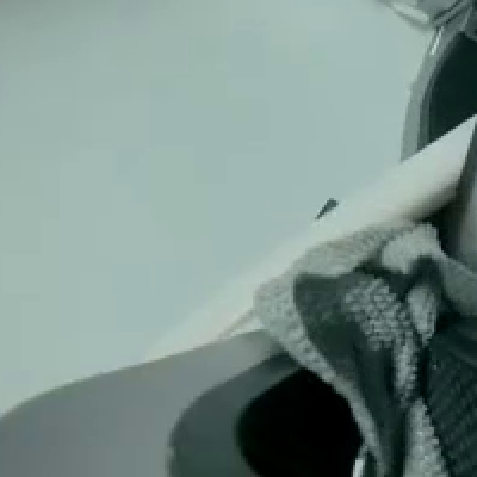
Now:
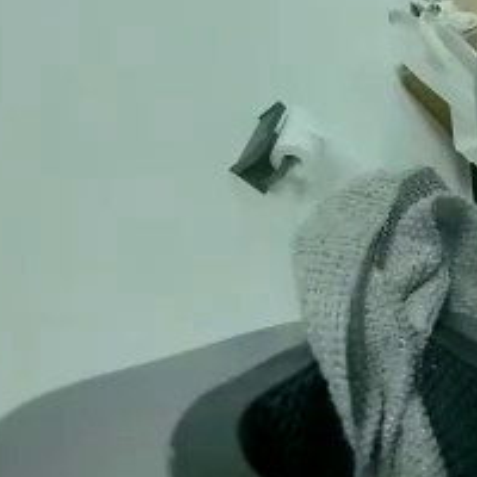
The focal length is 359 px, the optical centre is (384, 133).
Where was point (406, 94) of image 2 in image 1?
hidden
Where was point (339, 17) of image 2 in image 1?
[367, 102]
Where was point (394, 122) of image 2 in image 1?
hidden
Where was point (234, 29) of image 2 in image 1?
[273, 141]
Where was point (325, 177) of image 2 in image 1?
hidden
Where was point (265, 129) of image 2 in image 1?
hidden
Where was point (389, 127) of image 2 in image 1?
hidden
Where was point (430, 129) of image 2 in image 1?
out of view
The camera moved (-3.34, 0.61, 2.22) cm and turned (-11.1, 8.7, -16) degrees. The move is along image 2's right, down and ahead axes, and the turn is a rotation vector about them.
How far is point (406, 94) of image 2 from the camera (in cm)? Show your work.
Same point in image 1: hidden, so can't triangulate
Depth by eye ~ 151.4 cm
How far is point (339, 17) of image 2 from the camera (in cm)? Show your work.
Same point in image 1: (367, 102)
Lens distortion: small
Without the rotation = (367, 102) rotated by (11.1, -8.7, 16) degrees = (330, 18)
Shift in x = 330 - 339 = -9 px, too small to triangulate
Depth by eye ~ 140.9 cm
